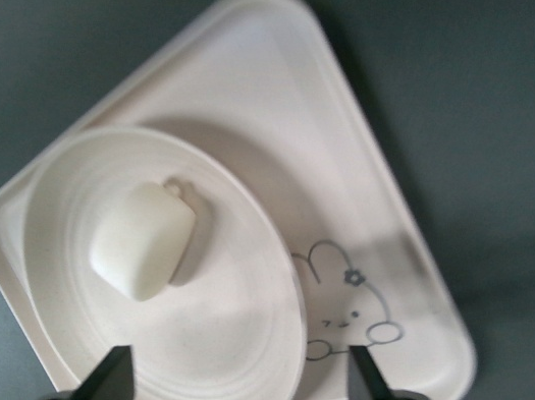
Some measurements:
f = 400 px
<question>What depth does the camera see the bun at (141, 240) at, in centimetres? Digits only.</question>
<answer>20.2</answer>
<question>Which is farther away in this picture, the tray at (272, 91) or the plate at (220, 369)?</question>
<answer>plate</answer>
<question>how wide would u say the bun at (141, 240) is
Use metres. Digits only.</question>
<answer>0.046</answer>
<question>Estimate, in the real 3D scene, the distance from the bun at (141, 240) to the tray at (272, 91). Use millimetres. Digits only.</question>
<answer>99</answer>
